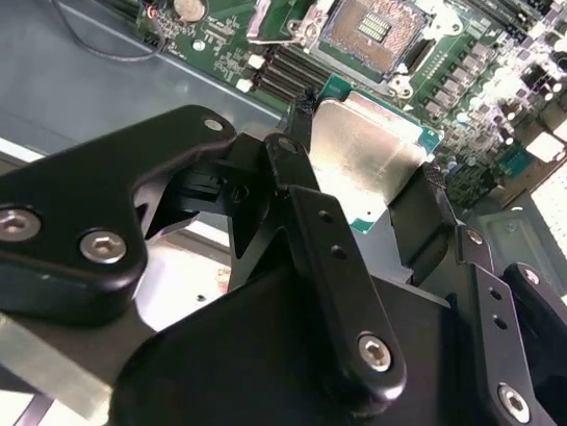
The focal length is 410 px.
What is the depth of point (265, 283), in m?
0.075
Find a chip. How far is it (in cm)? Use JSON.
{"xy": [376, 27], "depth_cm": 27.7}
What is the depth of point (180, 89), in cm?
27.6
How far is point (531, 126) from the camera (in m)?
0.306
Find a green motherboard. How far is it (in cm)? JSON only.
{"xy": [463, 25], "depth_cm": 27.7}
